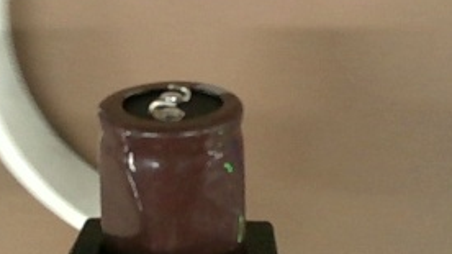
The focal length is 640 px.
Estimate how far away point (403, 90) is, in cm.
22.3
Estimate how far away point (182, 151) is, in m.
0.12
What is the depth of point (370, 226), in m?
0.24
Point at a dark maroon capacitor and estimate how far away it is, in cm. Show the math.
Location: (171, 179)
Edge pixels: (103, 239), (243, 239)
Size in pixels = 243 − 103 = 140 px
Real size ≈ 2.9 cm
Distance from the camera = focal length × real size / size in pixels = 640 × 2.9 / 140 = 13.3 cm
